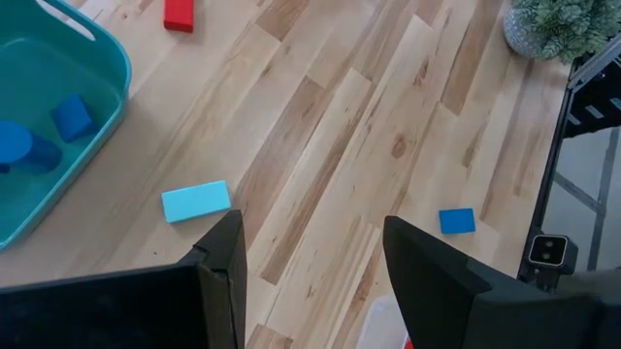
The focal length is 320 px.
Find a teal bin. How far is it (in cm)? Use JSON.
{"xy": [63, 61], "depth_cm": 29.4}
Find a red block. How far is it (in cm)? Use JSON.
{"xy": [184, 15], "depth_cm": 33.0}
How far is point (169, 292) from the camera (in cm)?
3.9
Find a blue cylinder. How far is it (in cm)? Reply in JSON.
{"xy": [31, 154], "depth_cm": 23.2}
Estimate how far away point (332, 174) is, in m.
0.377
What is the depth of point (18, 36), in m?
0.281
